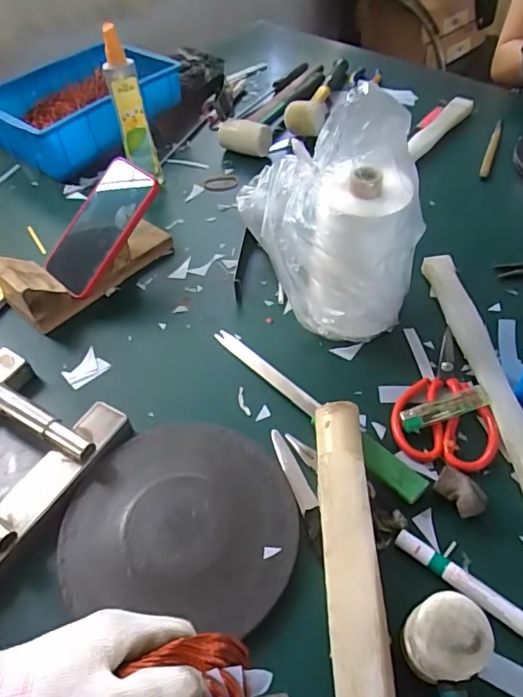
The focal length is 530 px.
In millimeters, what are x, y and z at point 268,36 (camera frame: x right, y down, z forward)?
(14, -651, 1099)

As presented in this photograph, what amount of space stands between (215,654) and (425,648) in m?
0.131

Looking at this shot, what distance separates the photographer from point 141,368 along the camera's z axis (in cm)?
57.5

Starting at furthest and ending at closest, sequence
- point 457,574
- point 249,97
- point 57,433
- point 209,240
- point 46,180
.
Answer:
point 249,97
point 46,180
point 209,240
point 57,433
point 457,574

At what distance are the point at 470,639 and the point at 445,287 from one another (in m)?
0.393

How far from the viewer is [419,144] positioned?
81.8 centimetres

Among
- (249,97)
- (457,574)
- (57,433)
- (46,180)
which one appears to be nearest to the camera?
(457,574)

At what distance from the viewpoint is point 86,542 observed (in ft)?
1.440

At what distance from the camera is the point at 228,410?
1.736 feet

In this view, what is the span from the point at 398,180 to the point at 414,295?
169mm

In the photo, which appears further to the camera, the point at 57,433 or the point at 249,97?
the point at 249,97

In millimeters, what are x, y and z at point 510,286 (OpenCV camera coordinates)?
(291, -72, 617)

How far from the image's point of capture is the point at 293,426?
0.512m

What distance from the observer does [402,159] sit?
52.7cm

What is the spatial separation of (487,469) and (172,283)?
40.6 centimetres

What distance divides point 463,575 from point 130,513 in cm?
27.1

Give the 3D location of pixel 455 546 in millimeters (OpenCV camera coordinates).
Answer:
(158, 161, 431)

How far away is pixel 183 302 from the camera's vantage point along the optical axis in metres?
0.626

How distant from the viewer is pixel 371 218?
47.0cm

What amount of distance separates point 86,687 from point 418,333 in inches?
17.65

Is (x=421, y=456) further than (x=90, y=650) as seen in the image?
Yes

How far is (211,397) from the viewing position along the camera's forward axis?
0.539 meters

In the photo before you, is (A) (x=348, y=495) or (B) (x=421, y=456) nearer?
(A) (x=348, y=495)
